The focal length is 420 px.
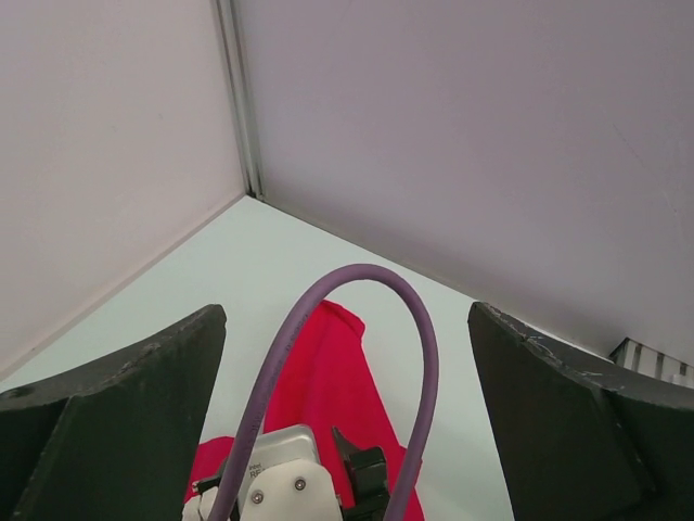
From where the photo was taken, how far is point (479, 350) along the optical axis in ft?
0.456

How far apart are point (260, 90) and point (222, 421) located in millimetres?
539

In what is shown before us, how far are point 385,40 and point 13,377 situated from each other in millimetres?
680

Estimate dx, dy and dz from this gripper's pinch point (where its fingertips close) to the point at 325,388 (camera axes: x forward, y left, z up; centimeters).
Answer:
(37.5, 2.9, -13.6)

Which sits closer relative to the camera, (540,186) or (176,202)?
(540,186)

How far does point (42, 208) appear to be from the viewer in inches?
21.38

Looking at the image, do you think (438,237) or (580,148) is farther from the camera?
(438,237)

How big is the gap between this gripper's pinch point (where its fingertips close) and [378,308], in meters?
0.519

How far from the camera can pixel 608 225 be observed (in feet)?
1.811

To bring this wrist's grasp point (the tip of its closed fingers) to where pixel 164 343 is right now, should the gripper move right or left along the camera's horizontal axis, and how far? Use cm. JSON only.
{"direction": "left", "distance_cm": 4.4}

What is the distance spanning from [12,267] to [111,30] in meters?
0.327

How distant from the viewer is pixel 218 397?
557mm

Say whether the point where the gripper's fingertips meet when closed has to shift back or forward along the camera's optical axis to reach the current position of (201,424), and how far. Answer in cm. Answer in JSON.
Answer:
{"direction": "back", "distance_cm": 2.3}

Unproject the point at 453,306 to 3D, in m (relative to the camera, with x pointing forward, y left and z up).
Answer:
(0.670, -0.163, -0.067)

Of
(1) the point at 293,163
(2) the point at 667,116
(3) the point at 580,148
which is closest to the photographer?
(2) the point at 667,116

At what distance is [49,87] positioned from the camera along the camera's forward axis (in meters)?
0.493

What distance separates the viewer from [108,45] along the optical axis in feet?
1.743

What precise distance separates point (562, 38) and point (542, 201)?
206 millimetres

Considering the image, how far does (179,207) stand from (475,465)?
61.5 cm

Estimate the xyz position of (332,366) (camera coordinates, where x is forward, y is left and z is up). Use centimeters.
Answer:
(54.0, 2.3, -13.0)

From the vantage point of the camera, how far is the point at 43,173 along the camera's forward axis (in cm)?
52.7

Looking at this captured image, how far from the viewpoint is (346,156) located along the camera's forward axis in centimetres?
72.2

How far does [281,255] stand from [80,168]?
321 millimetres

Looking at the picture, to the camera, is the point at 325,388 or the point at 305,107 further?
the point at 305,107

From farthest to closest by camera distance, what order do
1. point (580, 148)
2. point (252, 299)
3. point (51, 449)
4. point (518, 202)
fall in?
point (252, 299), point (518, 202), point (580, 148), point (51, 449)

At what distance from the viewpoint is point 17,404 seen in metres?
0.065

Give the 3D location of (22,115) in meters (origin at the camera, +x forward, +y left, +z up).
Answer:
(0.482, 0.377, 0.170)
